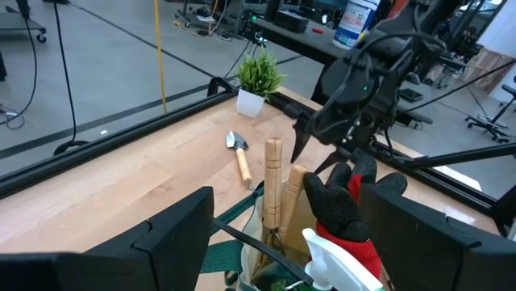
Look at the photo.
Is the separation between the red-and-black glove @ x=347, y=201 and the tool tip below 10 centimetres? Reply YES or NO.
NO
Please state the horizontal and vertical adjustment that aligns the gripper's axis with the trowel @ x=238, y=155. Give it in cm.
left 5.5, down 13.8
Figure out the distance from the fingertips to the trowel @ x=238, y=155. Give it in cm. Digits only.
41.8
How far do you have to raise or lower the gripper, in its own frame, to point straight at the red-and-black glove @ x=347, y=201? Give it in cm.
down 7.7
